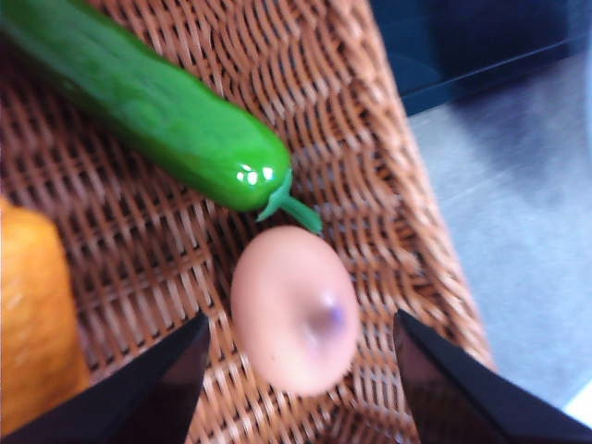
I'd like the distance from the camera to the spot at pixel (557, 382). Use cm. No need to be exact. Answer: Around 26 centimeters.
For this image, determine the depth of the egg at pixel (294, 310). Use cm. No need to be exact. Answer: Around 13 centimeters.
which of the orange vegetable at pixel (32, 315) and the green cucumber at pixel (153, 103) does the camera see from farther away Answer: The green cucumber.
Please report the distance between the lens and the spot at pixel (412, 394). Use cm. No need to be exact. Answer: Around 11 centimeters.
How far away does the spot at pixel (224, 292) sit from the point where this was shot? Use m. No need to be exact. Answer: Around 0.16 meters.
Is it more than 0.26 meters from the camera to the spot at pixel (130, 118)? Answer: No.
